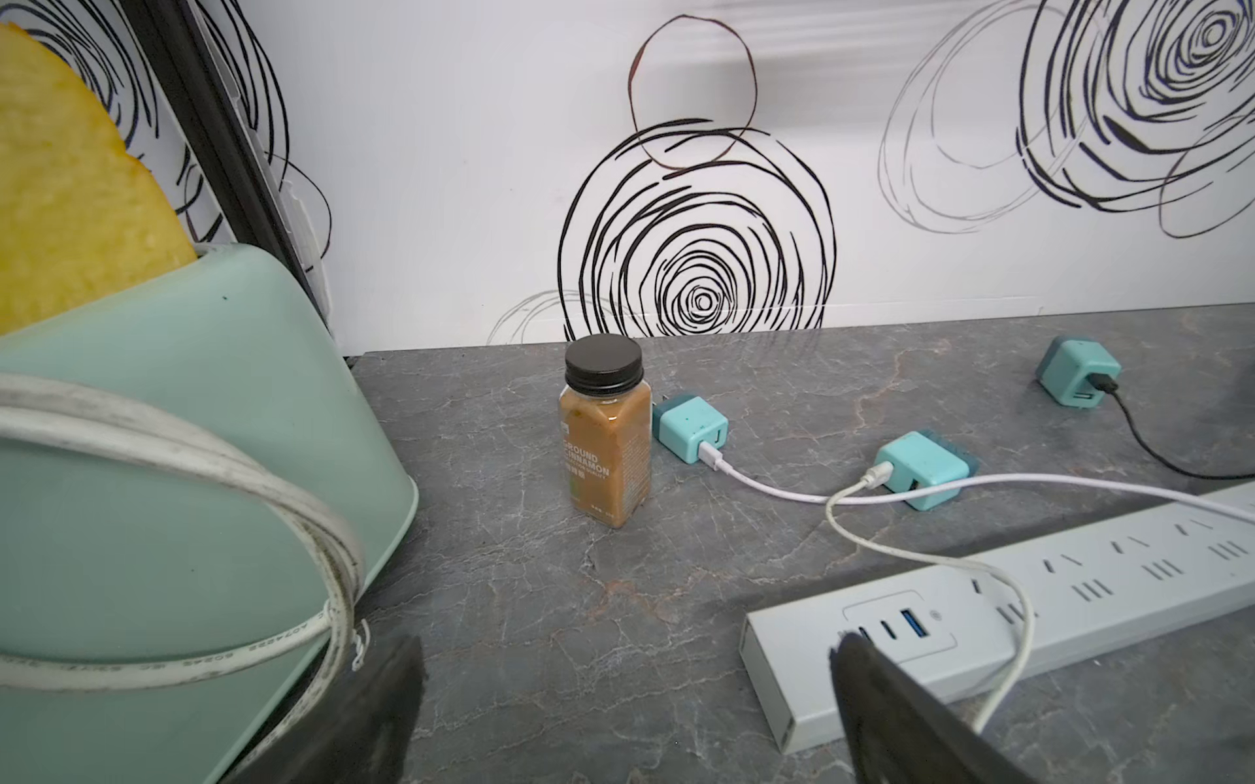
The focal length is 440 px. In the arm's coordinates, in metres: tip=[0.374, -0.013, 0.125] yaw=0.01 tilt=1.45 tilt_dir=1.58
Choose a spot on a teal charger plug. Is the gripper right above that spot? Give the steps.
Teal charger plug: at (690, 423)
Going straight down, the gripper lands: below the picture
Error right in the picture ≈ 0.049 m
Error up in the picture ≈ 0.204 m
Picture right, in the arm's axes = (cos(yaw), sin(yaw)) = (cos(0.01), sin(0.01)) = (1.000, 0.010)
Picture up, in the arm's axes = (-sin(yaw), cos(yaw)) = (-0.010, 1.000)
Move = error right · picture right + error up · picture up = 0.049 · (1.000, 0.010) + 0.204 · (-0.010, 1.000) = (0.047, 0.204) m
Goal = tip + move = (0.374, -0.013) + (0.047, 0.204) = (0.421, 0.191) m
Length of the move = √(0.047² + 0.204²) = 0.209 m
Lined up (within 0.02 m)? 0.209 ≥ 0.02, so no
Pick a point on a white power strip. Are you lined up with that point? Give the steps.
White power strip: at (1126, 578)
Going straight down, the gripper lands: below the picture
Error right in the picture ≈ 0.236 m
Error up in the picture ≈ 0.074 m
Picture right, in the arm's axes = (cos(yaw), sin(yaw)) = (cos(0.01), sin(0.01)) = (1.000, 0.010)
Picture up, in the arm's axes = (-sin(yaw), cos(yaw)) = (-0.010, 1.000)
Move = error right · picture right + error up · picture up = 0.236 · (1.000, 0.010) + 0.074 · (-0.010, 1.000) = (0.235, 0.076) m
Goal = tip + move = (0.374, -0.013) + (0.235, 0.076) = (0.609, 0.063) m
Length of the move = √(0.235² + 0.076²) = 0.247 m
Lined up (within 0.02 m)? 0.247 ≥ 0.02, so no
